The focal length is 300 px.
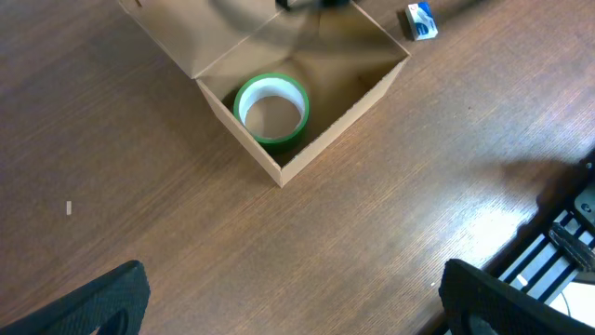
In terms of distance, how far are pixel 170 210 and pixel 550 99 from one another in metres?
0.549

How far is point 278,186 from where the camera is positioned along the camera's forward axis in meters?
0.391

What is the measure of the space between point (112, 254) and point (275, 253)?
201 millimetres

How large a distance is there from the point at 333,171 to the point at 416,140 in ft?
0.404

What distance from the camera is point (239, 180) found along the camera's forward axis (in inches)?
15.42

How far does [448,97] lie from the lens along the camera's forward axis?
1.396ft

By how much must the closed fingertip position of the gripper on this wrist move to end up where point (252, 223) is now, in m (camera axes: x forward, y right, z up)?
(0.286, -0.057, -0.036)

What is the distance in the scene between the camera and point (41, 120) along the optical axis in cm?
40.0

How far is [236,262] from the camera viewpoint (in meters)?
0.370

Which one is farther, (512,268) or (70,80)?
(70,80)

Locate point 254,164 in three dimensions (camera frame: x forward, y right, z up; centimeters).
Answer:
(39.7, -5.8, 0.5)

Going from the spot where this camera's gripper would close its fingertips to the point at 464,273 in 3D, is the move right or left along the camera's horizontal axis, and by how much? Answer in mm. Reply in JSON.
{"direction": "right", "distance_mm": 47}

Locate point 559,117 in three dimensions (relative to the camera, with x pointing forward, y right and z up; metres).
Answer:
(0.424, 0.370, 0.071)

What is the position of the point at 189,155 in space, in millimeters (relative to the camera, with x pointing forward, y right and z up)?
(396, -144, 16)

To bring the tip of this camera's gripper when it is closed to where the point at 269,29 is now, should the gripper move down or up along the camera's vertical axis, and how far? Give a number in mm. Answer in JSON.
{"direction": "up", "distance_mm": 190}

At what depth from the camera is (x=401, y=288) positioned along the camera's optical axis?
14.56 inches

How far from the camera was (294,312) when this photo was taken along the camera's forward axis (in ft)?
1.183

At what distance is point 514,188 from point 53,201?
60.1cm

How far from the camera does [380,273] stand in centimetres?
37.3

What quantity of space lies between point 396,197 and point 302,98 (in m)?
0.177

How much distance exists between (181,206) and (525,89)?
0.506 meters

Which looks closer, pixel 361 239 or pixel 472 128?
pixel 361 239

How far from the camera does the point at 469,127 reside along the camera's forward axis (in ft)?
1.368

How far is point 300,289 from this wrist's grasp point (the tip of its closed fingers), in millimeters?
294
